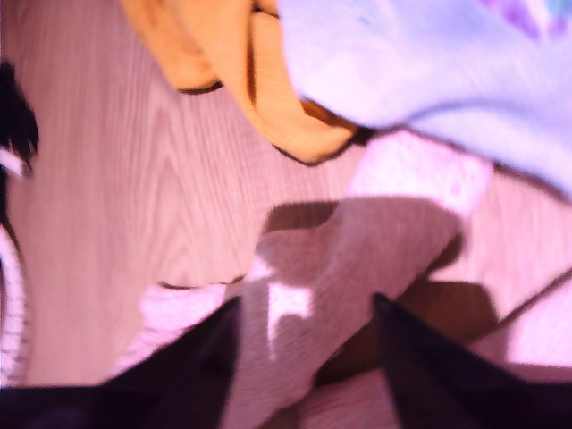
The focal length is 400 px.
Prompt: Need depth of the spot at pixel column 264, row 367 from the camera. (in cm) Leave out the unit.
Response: 15.9

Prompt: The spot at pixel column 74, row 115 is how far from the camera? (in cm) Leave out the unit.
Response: 29.8

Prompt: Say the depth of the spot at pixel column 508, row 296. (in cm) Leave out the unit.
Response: 16.6

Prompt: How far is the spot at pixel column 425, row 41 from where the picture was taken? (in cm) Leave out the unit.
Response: 16.0

